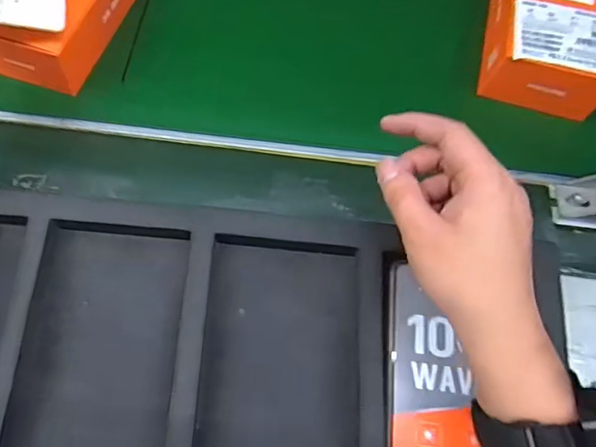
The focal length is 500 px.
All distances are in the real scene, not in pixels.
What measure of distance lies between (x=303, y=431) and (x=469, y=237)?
6.09 inches

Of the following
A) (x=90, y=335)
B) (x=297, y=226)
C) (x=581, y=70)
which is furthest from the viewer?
(x=581, y=70)

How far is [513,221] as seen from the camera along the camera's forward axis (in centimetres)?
28.4

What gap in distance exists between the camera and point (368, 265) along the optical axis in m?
0.35

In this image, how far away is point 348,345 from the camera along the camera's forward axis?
13.04 inches

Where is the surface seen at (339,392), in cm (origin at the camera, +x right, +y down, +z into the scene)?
(2.4, 10.7, 32.1)

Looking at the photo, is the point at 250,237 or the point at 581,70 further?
the point at 581,70

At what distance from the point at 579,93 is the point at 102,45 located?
1.473ft

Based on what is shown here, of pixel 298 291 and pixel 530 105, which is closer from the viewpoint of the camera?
pixel 298 291

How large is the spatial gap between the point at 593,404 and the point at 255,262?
8.10 inches

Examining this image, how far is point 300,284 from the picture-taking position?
353 millimetres

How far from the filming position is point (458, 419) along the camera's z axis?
329mm

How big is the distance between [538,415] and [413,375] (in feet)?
0.28

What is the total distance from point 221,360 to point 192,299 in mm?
47

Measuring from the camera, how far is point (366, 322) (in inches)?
13.31

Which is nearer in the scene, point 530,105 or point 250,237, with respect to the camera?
point 250,237

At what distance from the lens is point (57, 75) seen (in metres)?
0.42

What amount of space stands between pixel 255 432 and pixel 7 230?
22.8cm

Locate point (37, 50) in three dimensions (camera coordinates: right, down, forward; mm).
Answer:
(-224, -148, 403)

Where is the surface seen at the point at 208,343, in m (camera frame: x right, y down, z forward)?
(-0.063, 0.083, 0.338)

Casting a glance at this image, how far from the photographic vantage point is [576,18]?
0.49 meters

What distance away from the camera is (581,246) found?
0.47m

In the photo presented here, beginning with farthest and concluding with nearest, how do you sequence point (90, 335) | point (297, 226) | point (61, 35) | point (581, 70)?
point (581, 70) > point (61, 35) > point (297, 226) > point (90, 335)
